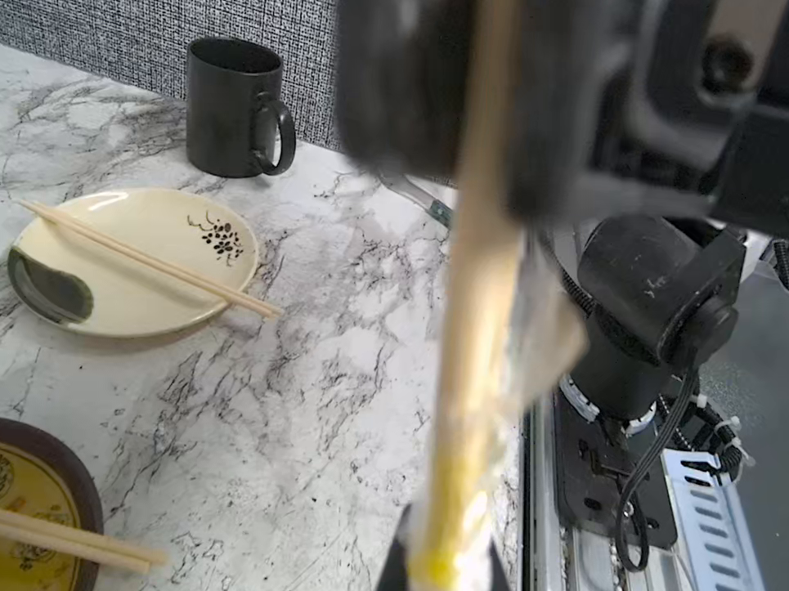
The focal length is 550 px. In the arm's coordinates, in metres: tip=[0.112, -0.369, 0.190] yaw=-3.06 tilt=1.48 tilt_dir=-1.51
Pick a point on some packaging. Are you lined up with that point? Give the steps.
Packaging: pixel (465, 517)
Going straight down, the gripper lands: below the image
Offset right in the image ≈ -0.006 m
Offset up in the image ≈ -0.019 m, after correcting for the viewing angle (in raw pixels, the point is above the landing spot)
Image right, in the arm's axes = (cos(yaw), sin(yaw)) = (cos(-3.06), sin(-3.06)) = (-0.997, -0.082)
Image up, in the arm's axes = (-sin(yaw), cos(yaw)) = (0.082, -0.997)
Move = offset right * image right + offset up * image up = -0.006 * (-0.997, -0.082) + (-0.019) * (0.082, -0.997) = (0.004, 0.019) m
Target = tip + move = (0.112, -0.369) + (0.004, 0.019) = (0.116, -0.350) m
Length of the move = sqrt(0.004^2 + 0.019^2) = 0.019 m
Lined up (within 0.02 m)? 0.019 < 0.02, so yes
